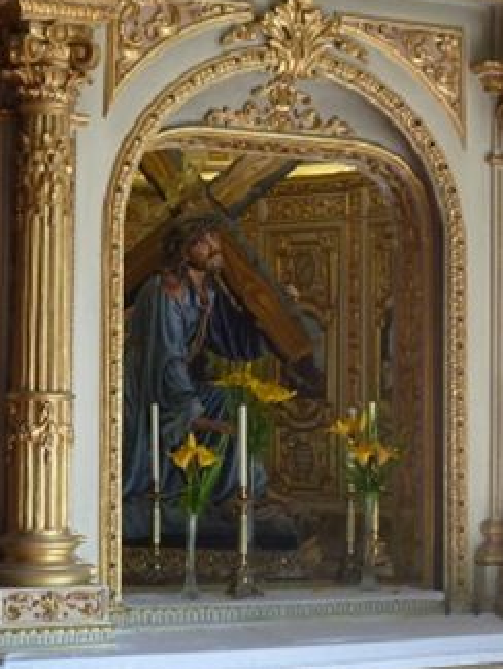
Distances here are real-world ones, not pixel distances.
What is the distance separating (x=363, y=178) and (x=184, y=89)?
84 cm

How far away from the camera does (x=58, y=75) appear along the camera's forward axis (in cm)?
440

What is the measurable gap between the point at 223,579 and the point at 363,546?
47 cm

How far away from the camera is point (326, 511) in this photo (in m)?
5.48

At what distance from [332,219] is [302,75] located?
0.66 m

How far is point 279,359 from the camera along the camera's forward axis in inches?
216

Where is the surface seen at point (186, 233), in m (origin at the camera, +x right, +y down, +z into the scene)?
(-0.22, -0.34, 5.29)

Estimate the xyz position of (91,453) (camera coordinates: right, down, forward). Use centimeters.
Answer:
(-46, 35, 463)

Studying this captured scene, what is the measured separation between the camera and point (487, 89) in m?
5.24

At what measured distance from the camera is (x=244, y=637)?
15.1 feet

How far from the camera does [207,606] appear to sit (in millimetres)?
4837

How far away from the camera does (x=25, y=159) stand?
4451mm

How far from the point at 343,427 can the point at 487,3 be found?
1.49 metres

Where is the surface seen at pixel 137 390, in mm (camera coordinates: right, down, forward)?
(-371, 180, 5166)

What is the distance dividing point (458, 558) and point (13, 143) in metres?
1.94

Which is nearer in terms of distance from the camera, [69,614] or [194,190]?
[69,614]

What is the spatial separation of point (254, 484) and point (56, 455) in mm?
1027

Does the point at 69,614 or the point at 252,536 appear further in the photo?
the point at 252,536

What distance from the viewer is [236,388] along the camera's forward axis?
16.9 feet

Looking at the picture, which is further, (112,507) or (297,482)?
(297,482)

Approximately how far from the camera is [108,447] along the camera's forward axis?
4645mm
